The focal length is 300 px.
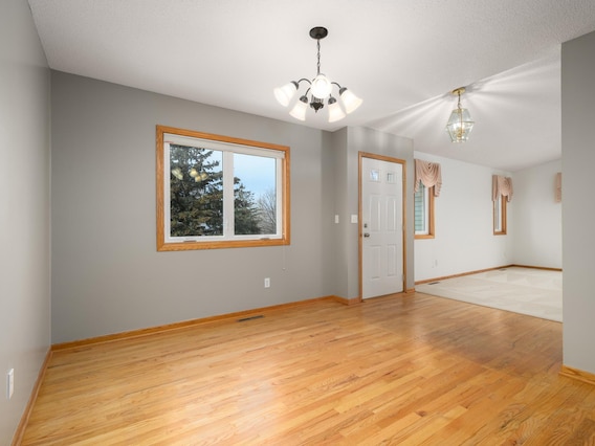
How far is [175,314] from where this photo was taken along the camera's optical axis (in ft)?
10.9

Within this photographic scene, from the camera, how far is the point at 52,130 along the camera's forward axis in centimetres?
275

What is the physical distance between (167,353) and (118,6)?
2687mm

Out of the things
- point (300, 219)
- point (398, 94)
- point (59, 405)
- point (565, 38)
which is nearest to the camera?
point (59, 405)

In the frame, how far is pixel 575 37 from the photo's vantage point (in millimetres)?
2279

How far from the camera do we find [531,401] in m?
1.97

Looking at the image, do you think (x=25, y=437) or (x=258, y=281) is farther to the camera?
(x=258, y=281)

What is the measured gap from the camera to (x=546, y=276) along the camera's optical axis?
21.0 feet

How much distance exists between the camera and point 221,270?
3.63 m

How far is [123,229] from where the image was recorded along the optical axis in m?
3.06

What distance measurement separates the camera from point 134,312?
311 centimetres

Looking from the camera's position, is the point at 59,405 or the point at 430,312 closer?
the point at 59,405

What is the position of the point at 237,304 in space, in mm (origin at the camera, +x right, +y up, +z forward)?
(-741, -997, 3738)

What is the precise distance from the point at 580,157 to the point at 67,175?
4.26 metres

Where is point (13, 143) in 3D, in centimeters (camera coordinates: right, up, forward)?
(-150, 42, 160)

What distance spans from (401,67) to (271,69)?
118 cm

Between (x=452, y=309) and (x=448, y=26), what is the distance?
3.33m

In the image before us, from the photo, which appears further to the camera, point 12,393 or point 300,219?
point 300,219

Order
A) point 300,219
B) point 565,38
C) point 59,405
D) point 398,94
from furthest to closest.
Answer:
point 300,219, point 398,94, point 565,38, point 59,405

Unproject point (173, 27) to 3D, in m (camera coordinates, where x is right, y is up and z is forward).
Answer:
(-0.90, 1.41, 2.20)

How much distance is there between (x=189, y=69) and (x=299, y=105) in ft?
3.80

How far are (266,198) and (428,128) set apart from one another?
2771 millimetres

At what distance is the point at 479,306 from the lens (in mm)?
4224
